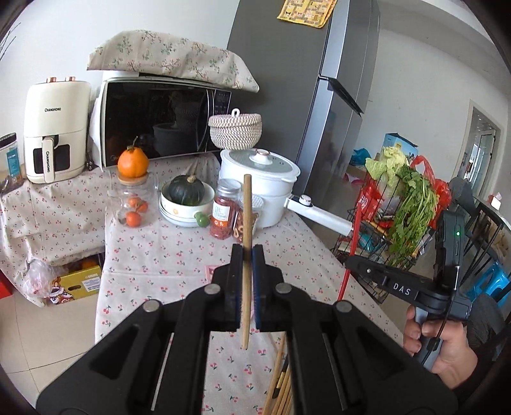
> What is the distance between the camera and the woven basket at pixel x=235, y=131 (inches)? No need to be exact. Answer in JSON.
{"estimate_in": 21}
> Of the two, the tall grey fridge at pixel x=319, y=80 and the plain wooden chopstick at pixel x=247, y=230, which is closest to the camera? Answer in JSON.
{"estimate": "plain wooden chopstick"}
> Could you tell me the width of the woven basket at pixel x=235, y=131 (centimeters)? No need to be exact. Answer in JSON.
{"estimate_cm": 16}
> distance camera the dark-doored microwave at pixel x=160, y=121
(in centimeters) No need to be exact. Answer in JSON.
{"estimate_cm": 52}
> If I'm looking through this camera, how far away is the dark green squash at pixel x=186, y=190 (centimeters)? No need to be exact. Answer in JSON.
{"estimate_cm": 49}
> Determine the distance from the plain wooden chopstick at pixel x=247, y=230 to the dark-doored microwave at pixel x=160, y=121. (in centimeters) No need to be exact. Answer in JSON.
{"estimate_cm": 53}
